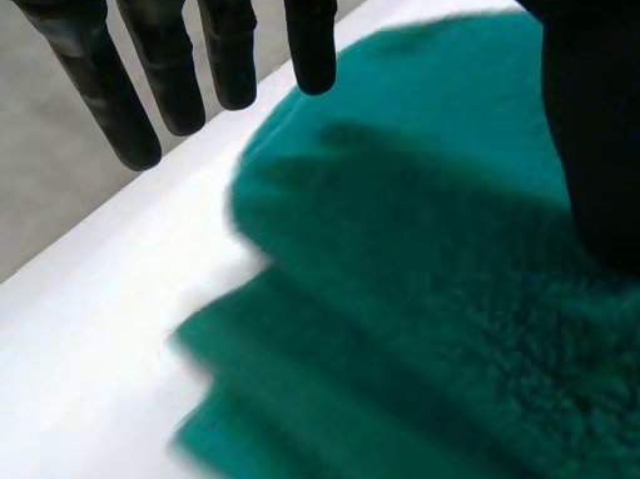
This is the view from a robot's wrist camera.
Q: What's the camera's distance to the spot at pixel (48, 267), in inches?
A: 18.8 in or so.
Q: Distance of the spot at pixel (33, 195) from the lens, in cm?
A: The camera is 53.5 cm from the spot at pixel (33, 195).
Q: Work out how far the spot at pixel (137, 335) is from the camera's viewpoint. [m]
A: That's 0.260 m.
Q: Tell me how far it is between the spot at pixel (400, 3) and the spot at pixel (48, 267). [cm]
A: Estimated: 48.7 cm.
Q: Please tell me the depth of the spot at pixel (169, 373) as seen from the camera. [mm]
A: It's 217 mm away.
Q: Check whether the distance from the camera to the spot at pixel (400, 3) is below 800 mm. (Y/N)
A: Y
